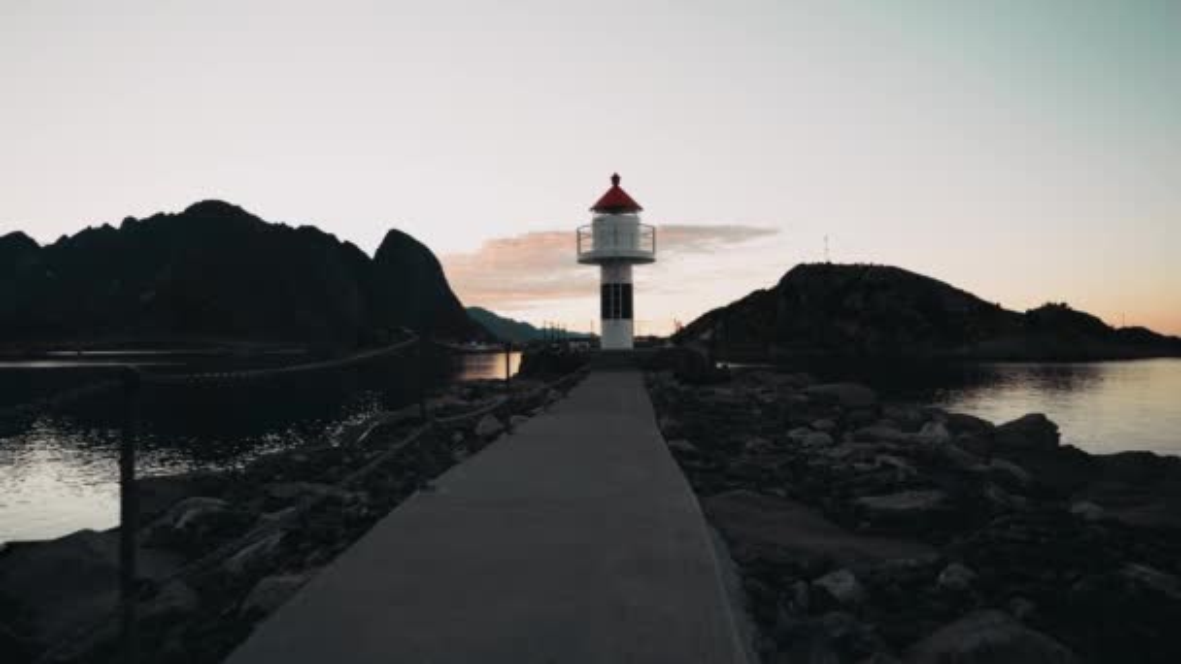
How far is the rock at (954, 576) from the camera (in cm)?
539.1
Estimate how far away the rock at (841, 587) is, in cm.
512.9
